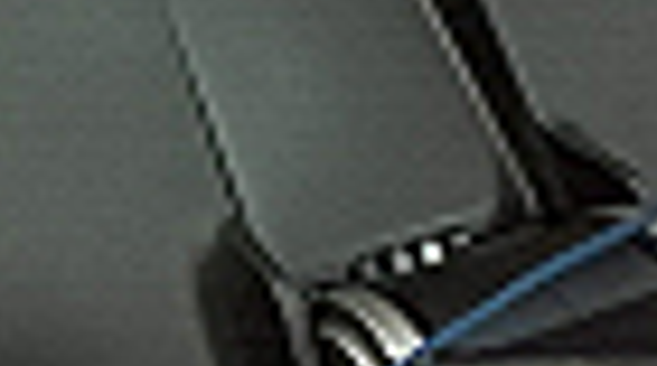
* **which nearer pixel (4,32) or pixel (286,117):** pixel (4,32)
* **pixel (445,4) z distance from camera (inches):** 21.6
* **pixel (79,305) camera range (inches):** 15.8
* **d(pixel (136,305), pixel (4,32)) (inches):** 6.2
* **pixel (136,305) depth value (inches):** 16.1
